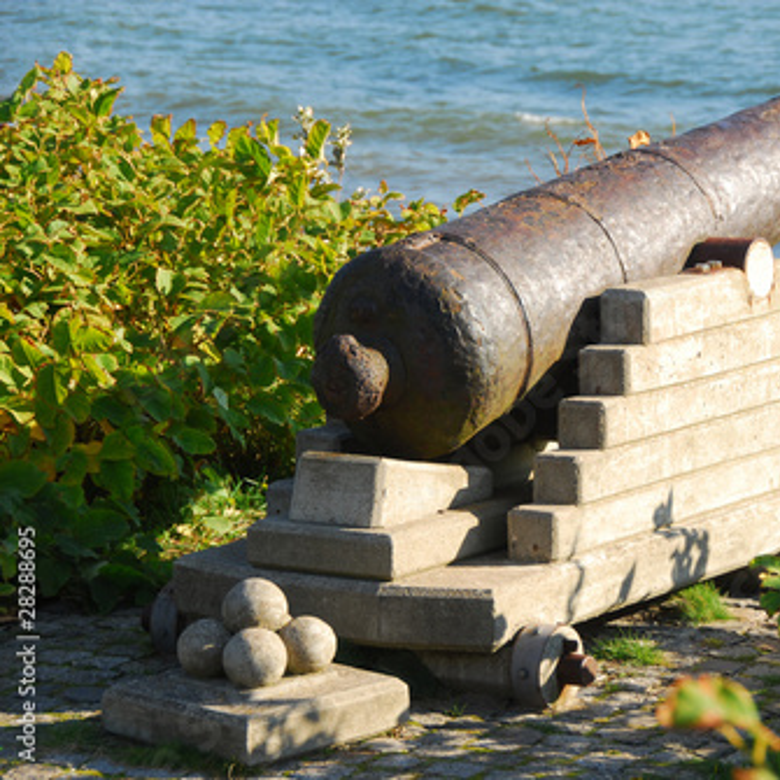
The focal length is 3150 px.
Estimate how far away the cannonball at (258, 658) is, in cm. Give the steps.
Opposite edges: (221, 659), (288, 659)
Physical span: about 17.2 cm
Span in the image = 288 - 221 = 67 px
Distance = focal length * physical span / span in the image = 3150 * 17.2 / 67 = 808.7 cm
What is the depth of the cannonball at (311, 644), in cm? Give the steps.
Opposite edges: (280, 638), (337, 638)
Physical span: about 15.0 cm
Span in the image = 337 - 280 = 57 px
Distance = focal length * physical span / span in the image = 3150 * 15.0 / 57 = 828.9 cm
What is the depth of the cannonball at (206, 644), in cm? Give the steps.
Opposite edges: (203, 618), (203, 678)
Physical span: about 15.8 cm
Span in the image = 678 - 618 = 60 px
Distance = focal length * physical span / span in the image = 3150 * 15.8 / 60 = 829.5 cm
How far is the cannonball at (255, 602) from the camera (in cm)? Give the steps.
Opposite edges: (220, 607), (289, 607)
Physical span: about 18.5 cm
Span in the image = 289 - 220 = 69 px
Distance = focal length * physical span / span in the image = 3150 * 18.5 / 69 = 844.6 cm
